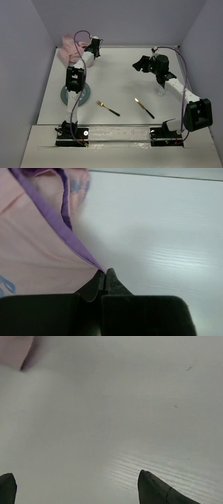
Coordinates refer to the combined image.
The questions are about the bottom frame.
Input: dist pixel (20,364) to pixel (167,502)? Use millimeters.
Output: 467 mm
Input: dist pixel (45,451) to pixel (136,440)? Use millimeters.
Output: 150 mm
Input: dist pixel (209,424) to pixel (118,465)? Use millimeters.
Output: 119 mm
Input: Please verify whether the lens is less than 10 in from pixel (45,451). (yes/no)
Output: No
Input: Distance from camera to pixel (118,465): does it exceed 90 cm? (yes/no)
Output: No
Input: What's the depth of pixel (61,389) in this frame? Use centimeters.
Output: 45.1 cm
